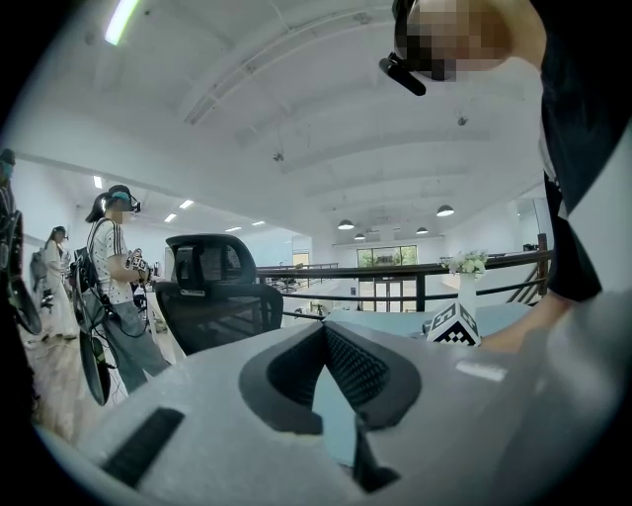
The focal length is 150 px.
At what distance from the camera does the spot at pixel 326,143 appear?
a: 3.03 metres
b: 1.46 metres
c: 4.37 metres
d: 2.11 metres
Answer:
a: 3.03 metres
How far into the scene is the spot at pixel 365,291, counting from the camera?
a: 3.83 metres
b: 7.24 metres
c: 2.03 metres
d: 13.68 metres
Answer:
b: 7.24 metres
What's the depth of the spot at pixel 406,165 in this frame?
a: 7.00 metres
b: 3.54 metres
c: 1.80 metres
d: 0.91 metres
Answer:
b: 3.54 metres
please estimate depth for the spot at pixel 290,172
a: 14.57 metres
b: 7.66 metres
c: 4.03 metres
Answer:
c: 4.03 metres
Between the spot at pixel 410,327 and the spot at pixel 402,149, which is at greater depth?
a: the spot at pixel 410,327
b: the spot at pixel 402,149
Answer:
b: the spot at pixel 402,149
